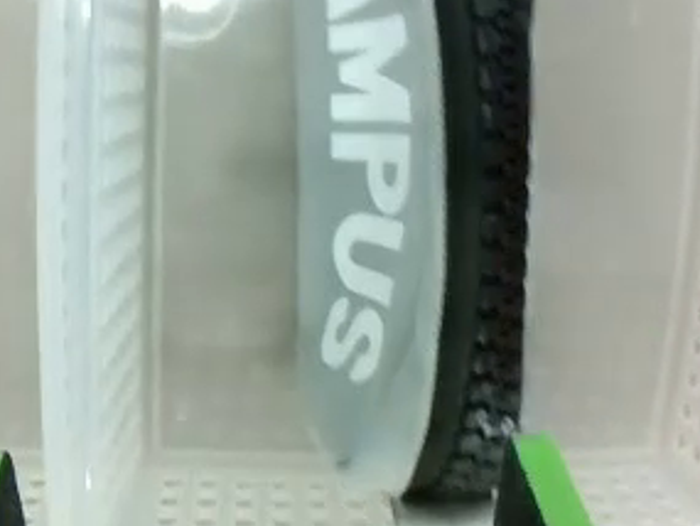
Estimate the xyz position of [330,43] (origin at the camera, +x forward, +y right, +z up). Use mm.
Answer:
(257, -5, 64)

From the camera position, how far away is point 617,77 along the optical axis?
28.6cm

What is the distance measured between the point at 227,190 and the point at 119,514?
10.7 cm

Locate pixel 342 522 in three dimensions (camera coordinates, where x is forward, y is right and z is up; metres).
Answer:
(0.273, -0.001, -0.081)

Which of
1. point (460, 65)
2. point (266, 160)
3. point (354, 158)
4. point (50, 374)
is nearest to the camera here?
point (460, 65)

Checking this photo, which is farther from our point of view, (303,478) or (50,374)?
(303,478)

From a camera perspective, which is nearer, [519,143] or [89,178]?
[519,143]

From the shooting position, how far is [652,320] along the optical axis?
11.98 inches

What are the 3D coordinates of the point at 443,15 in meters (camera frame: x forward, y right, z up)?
(0.185, 0.021, 0.052)

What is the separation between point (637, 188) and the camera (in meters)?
0.29

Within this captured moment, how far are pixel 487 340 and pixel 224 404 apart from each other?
0.12m

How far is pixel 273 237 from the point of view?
287 millimetres

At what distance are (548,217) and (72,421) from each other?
0.17 meters

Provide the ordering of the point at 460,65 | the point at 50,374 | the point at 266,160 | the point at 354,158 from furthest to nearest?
the point at 266,160
the point at 354,158
the point at 50,374
the point at 460,65

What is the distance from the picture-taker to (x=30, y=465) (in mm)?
290

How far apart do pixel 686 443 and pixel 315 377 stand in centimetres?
13.3

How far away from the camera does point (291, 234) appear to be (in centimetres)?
28.7

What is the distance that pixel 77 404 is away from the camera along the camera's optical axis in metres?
0.22

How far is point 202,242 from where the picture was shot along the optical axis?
28.4cm

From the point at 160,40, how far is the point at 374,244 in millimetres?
95

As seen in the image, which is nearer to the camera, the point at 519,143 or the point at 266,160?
the point at 519,143

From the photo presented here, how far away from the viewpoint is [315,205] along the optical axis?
0.899 feet

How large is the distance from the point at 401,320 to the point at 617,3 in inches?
5.48
